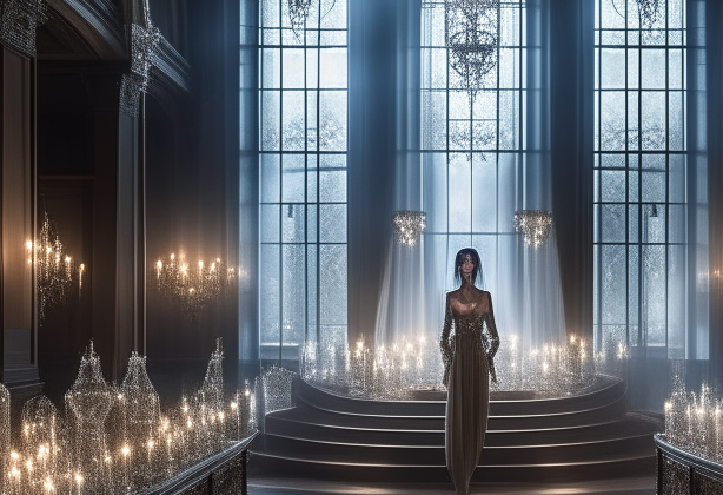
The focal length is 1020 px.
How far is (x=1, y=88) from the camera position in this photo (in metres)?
11.1

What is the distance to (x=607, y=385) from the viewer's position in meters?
15.5

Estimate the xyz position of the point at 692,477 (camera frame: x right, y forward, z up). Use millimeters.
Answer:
(2799, 8302, -1946)

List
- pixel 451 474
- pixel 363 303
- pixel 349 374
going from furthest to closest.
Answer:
pixel 363 303, pixel 349 374, pixel 451 474

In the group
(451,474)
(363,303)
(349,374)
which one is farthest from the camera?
(363,303)

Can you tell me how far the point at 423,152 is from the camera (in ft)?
65.6

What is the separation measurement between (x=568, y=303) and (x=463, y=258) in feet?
27.2

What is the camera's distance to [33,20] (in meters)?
11.7

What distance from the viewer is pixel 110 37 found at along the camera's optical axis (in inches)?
587

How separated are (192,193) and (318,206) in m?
2.35

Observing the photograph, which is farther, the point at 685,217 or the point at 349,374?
the point at 685,217

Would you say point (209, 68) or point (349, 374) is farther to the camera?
point (209, 68)

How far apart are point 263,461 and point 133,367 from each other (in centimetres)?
450

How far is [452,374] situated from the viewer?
35.9ft

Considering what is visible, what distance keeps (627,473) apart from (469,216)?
7.92m

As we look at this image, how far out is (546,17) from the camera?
19.7 m

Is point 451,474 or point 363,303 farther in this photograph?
point 363,303

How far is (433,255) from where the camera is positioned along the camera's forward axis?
64.6 ft

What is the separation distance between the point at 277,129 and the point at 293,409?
22.7 ft

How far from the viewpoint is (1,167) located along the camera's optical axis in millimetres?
11065

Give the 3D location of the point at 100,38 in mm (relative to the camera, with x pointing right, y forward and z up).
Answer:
(-3477, 14628, 2802)

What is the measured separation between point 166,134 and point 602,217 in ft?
27.5

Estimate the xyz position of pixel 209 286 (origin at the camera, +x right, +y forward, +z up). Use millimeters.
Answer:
(-2675, 18670, -719)
